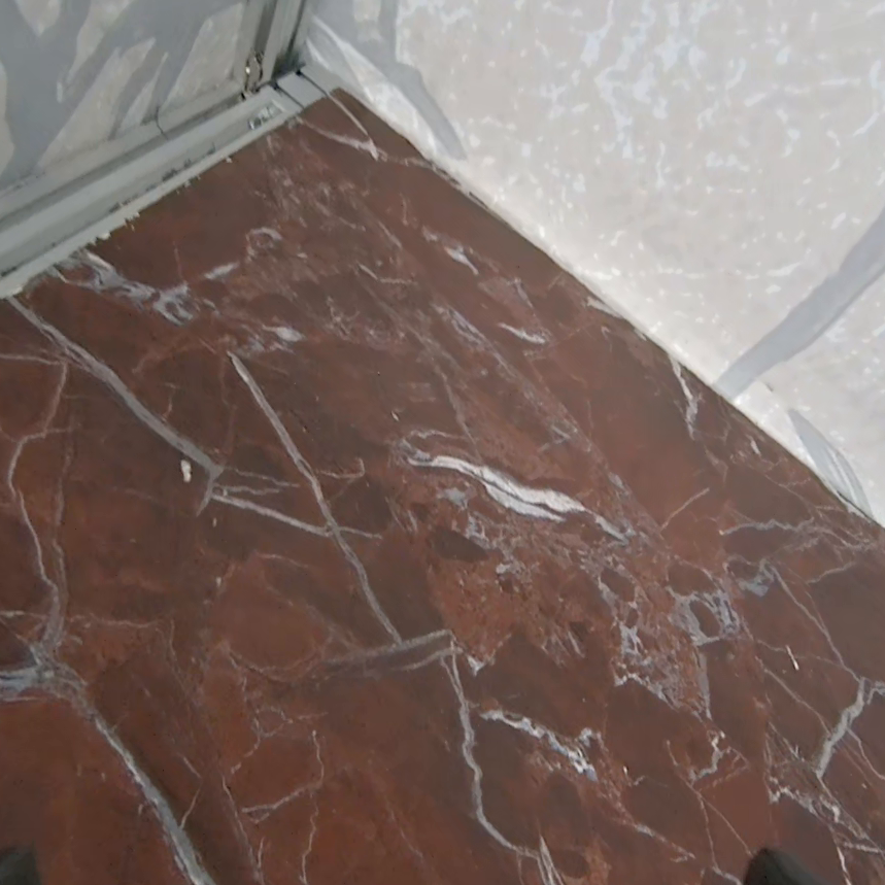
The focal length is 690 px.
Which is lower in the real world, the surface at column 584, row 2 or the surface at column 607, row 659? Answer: The surface at column 607, row 659.
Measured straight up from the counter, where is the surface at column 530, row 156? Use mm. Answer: Roughly 24mm.
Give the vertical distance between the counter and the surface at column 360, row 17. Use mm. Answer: Roughly 24mm.
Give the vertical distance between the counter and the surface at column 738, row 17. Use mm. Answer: Roughly 146mm.
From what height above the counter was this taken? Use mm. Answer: Roughly 241mm.
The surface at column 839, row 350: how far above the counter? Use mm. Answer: Roughly 52mm.
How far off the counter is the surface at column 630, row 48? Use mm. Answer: Roughly 105mm.
